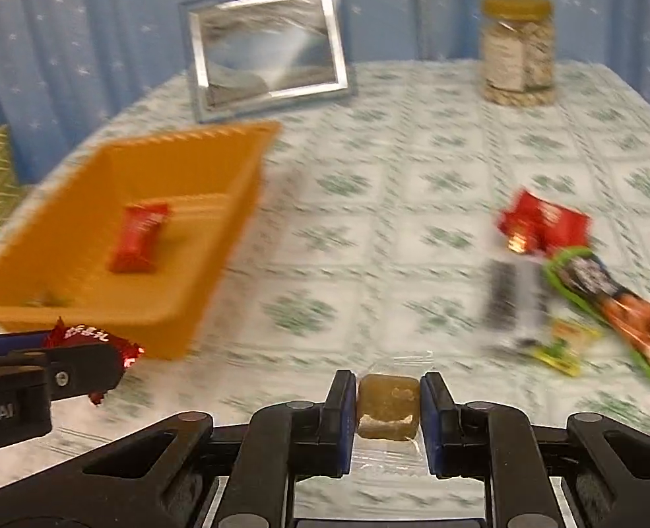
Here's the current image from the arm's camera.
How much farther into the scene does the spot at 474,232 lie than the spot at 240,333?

Roughly 2.0 inches.

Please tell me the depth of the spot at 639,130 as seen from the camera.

18.5 inches from the camera.

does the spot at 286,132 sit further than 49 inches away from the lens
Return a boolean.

False

